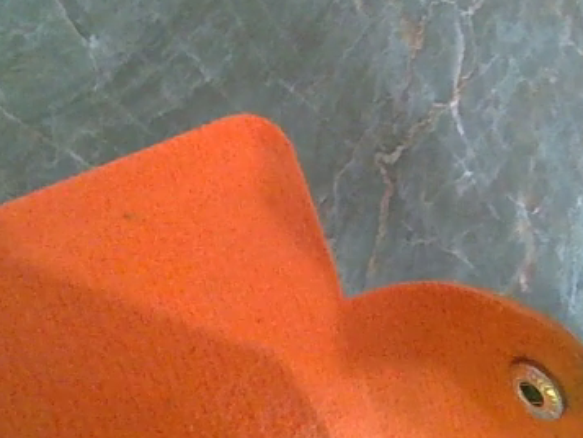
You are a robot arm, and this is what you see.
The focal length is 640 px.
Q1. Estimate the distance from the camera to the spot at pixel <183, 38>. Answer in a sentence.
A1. The distance between the camera and the spot at pixel <183, 38> comes out to 132 mm.

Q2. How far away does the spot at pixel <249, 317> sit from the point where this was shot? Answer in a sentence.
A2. The spot at pixel <249, 317> appears at a camera distance of 103 mm.

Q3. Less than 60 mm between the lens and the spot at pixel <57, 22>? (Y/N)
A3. N

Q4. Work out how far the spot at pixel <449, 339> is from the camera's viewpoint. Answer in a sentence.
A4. The picture puts the spot at pixel <449, 339> at a depth of 113 mm.

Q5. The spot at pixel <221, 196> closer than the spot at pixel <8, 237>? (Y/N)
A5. N

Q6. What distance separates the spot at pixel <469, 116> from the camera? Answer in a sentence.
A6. The distance between the camera and the spot at pixel <469, 116> comes out to 211 mm.

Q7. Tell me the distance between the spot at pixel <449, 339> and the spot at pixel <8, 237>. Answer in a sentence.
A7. The direct distance between the spot at pixel <449, 339> and the spot at pixel <8, 237> works out to 73 mm.

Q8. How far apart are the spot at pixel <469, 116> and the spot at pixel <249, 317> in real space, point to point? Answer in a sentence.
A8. Measured point to point, the spot at pixel <469, 116> and the spot at pixel <249, 317> are 136 mm apart.

